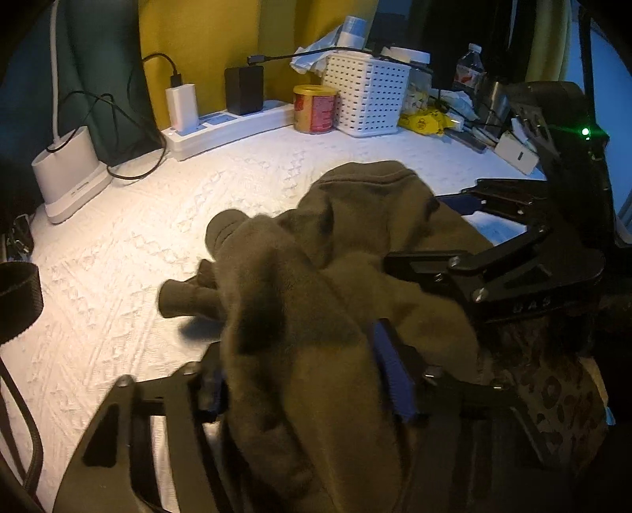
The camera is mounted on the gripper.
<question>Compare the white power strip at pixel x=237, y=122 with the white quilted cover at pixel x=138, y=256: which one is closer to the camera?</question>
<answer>Should be the white quilted cover.</answer>
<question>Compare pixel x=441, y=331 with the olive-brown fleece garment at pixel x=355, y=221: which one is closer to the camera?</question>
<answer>Should be pixel x=441, y=331.</answer>
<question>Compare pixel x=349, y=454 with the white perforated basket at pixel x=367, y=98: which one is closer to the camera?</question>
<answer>Should be pixel x=349, y=454.</answer>
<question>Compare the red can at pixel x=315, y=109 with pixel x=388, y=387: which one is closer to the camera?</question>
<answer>Should be pixel x=388, y=387.</answer>
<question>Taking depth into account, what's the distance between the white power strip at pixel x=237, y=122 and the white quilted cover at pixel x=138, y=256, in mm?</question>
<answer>Roughly 197 millimeters.</answer>
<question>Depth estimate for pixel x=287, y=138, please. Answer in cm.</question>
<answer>Around 27.1 centimeters.</answer>
